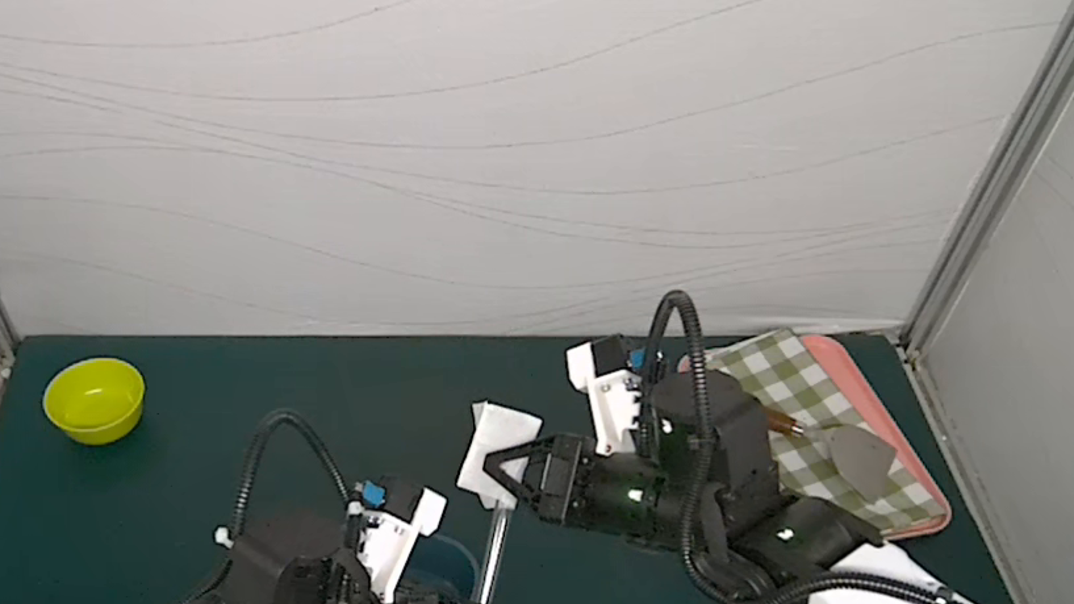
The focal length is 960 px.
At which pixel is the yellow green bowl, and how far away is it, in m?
(93, 402), 1.139 m
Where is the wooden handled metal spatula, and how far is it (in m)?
(866, 455), 1.104 m
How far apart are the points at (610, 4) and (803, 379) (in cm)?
51.8
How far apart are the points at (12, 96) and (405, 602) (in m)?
0.713
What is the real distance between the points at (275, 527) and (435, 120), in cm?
59.0
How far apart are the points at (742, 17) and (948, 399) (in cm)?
59.0
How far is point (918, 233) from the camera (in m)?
1.165
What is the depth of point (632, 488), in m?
0.676
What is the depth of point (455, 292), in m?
1.198
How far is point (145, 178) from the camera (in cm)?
109.6
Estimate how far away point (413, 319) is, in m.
1.239
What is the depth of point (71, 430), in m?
1.106
